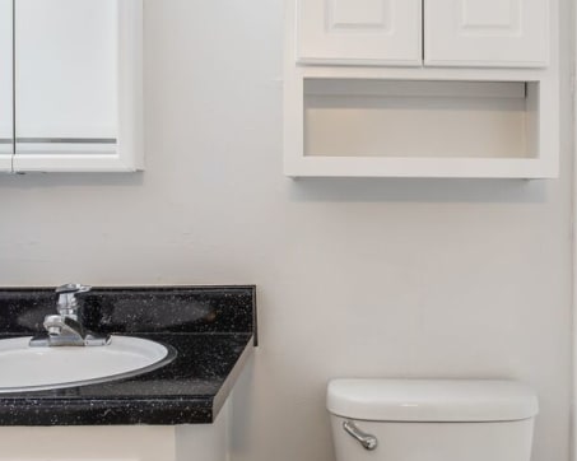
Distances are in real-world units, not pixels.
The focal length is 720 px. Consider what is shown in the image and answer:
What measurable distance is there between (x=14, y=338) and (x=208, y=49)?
2.42ft

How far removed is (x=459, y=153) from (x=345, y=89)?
0.95 feet

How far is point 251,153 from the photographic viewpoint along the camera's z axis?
1619 millimetres

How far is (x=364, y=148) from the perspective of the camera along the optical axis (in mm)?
1583

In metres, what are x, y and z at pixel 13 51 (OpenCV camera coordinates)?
(-0.56, -0.37, 1.55)

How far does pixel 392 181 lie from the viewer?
1594mm

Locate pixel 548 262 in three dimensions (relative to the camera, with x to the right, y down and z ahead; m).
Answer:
(0.58, 0.07, 1.57)

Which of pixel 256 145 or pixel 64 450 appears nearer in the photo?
pixel 64 450

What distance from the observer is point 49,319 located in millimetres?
1517

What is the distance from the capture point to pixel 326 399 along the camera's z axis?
1584mm

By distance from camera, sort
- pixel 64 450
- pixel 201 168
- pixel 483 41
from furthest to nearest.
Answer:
pixel 201 168 → pixel 483 41 → pixel 64 450

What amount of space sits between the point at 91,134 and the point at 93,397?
2.04ft

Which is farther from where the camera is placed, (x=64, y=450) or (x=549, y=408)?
(x=549, y=408)

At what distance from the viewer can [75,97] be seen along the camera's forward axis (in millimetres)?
1550

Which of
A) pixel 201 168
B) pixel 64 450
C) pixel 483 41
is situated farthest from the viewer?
pixel 201 168

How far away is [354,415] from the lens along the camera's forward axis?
4.80 ft

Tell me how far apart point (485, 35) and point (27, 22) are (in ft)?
3.09

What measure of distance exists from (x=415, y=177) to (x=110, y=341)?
0.71 meters

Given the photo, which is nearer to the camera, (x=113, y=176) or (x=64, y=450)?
(x=64, y=450)

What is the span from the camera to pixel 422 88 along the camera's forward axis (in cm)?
157

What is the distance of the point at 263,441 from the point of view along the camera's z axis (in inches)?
65.7

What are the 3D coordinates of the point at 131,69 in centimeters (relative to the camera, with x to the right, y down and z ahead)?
(-32, -34, 154)

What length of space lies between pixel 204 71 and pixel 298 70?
28 centimetres
